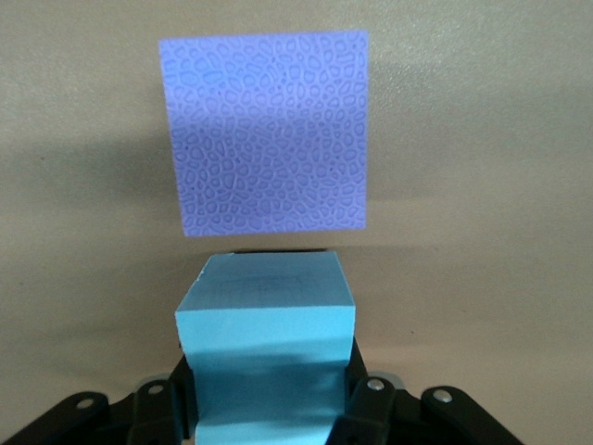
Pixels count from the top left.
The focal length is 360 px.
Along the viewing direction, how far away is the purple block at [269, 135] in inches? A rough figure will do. roughly 6 inches
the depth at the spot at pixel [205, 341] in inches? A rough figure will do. roughly 5 inches
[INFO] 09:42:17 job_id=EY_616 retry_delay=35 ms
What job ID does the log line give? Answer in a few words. EY_616
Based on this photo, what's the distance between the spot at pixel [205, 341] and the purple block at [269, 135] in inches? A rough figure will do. roughly 4 inches
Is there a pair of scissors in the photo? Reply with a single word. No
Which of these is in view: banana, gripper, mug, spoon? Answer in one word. Gripper
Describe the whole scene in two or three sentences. A light blue block sits between the black fingers of a gripper at the bottom of the view. Beyond it, a purple block with a pebbly patterned face rests on a plain beige surface. Soft shadows fall across the scene.
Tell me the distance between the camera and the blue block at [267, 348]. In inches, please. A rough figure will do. roughly 5 inches
